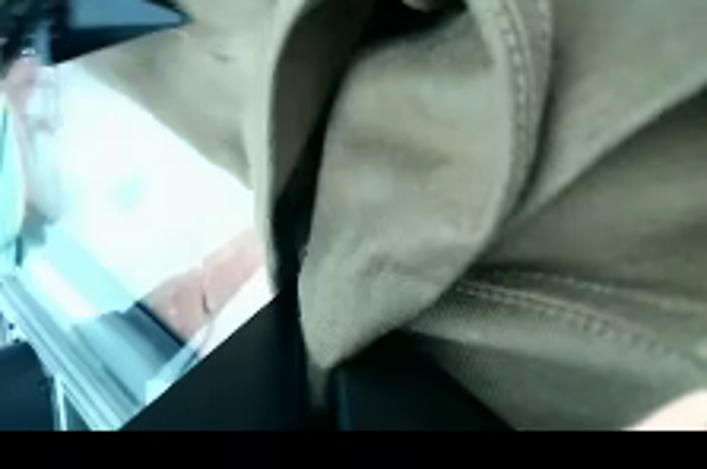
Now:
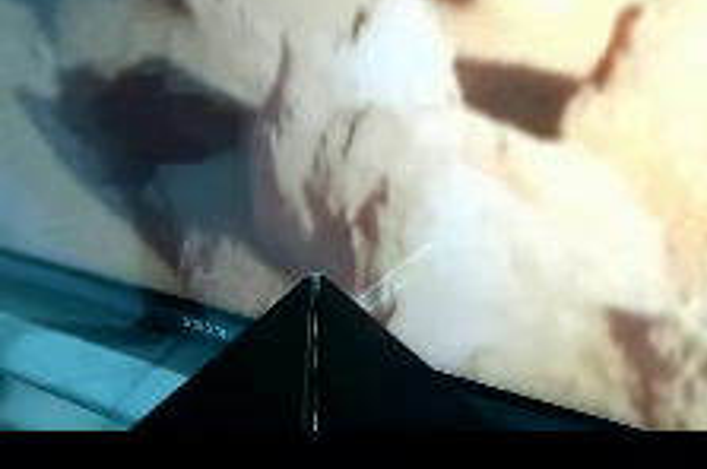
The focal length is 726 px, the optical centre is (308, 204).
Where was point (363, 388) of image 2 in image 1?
on the gripper
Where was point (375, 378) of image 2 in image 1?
on the gripper
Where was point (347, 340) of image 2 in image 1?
on the gripper
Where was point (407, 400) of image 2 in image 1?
on the gripper
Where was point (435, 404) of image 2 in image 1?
on the gripper
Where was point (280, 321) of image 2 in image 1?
on the gripper
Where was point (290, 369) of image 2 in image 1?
on the gripper
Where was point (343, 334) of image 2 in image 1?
on the gripper
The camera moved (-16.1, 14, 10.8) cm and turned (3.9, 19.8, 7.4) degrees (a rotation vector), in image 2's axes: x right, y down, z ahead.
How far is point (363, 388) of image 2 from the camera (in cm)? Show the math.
In image 1: it moves with the camera, so can't triangulate
Depth by eye ~ 11.2 cm
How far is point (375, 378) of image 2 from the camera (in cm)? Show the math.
In image 1: it moves with the camera, so can't triangulate
Depth by eye ~ 11.4 cm
